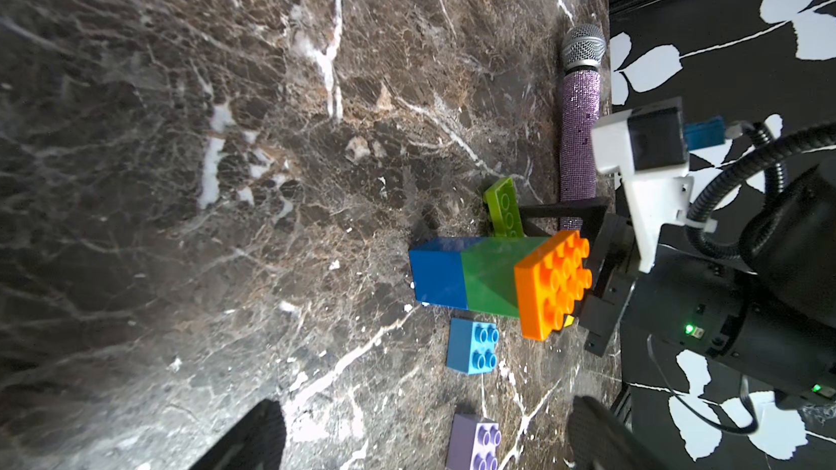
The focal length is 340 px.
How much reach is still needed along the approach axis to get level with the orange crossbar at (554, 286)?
2.5 in
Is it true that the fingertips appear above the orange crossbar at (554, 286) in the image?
no
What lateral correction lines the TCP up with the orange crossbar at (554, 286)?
2.4 in to the right
